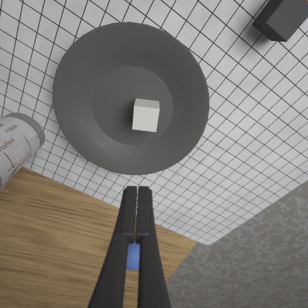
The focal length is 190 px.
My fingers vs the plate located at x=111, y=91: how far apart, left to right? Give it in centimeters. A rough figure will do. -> Left by 4 centimeters.
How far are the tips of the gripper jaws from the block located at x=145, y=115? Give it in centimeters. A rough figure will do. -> 11 centimeters.
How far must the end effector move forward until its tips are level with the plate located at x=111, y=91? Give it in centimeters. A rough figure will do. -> 14 centimeters.
